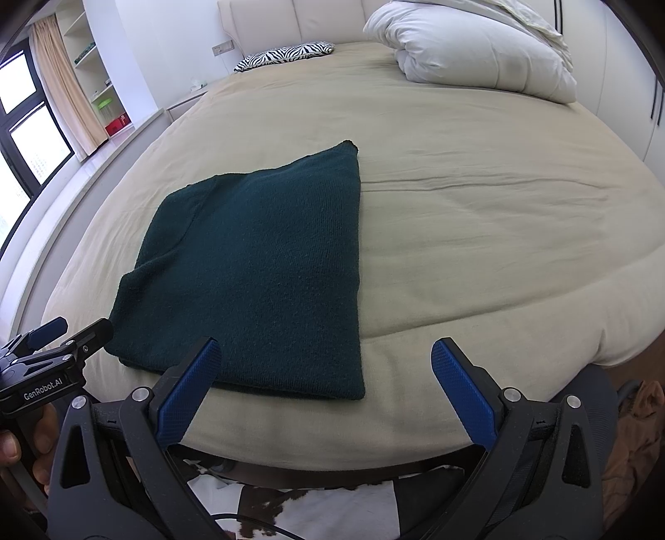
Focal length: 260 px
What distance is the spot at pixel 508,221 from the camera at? Relative to the camera, the spot at pixel 508,221 sits at a depth of 22.4 cm.
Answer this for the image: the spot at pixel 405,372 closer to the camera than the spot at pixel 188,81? Yes.
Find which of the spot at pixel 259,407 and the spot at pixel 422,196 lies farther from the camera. Between the spot at pixel 259,407 and the spot at pixel 422,196, the object deeper in the scene is the spot at pixel 422,196.
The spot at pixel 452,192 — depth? From where the picture was taken, the spot at pixel 452,192 is about 26.3 cm away.
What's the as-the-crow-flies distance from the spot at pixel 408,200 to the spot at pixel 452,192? Measured in 3D, the distance from the spot at pixel 408,200 to the spot at pixel 452,192 is 5.7 cm.
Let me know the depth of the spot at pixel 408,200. Measured from the camera, the spot at pixel 408,200 is 26.4 cm away.
